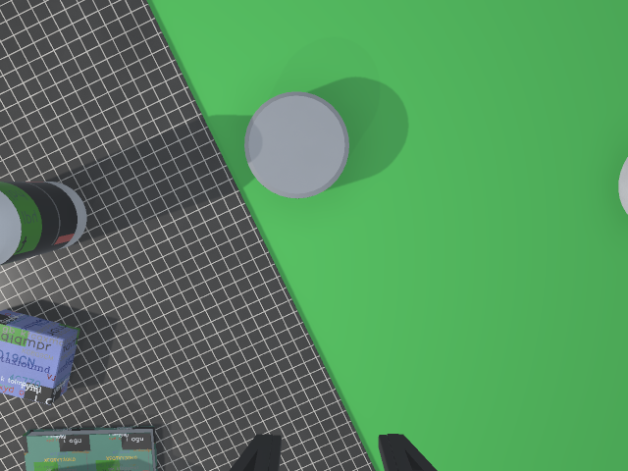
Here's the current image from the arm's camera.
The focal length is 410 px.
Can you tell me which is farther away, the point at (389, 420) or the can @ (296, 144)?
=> The point at (389, 420).
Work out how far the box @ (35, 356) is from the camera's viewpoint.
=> 35.0 centimetres.
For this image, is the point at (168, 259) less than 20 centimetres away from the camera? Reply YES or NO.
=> NO.
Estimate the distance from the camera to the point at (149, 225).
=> 36.3 centimetres.
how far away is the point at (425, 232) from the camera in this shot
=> 37.2 centimetres.
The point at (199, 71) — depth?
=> 34.9 centimetres.
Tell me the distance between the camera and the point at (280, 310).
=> 37.6 centimetres.
